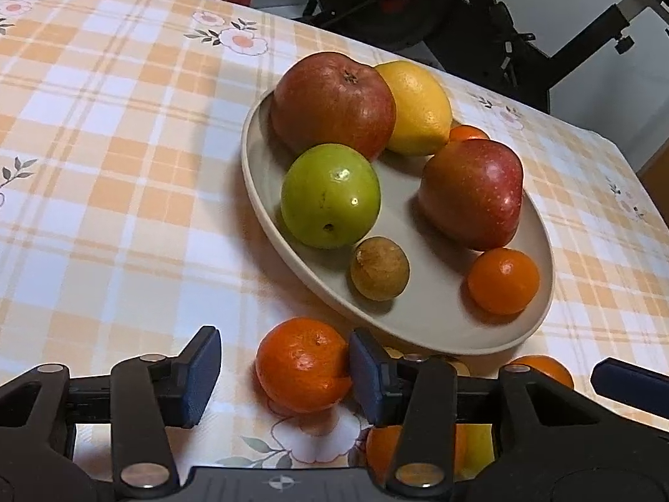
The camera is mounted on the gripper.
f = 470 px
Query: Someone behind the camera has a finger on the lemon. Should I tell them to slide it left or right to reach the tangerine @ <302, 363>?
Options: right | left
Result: left
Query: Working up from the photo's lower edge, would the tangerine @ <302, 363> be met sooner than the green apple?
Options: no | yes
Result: yes
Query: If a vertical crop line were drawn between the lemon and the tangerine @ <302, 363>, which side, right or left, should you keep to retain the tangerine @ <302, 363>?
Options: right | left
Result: left
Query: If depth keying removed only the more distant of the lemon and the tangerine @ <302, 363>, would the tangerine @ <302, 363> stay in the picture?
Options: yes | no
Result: yes
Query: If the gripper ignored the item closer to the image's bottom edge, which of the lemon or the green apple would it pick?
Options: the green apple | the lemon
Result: the lemon
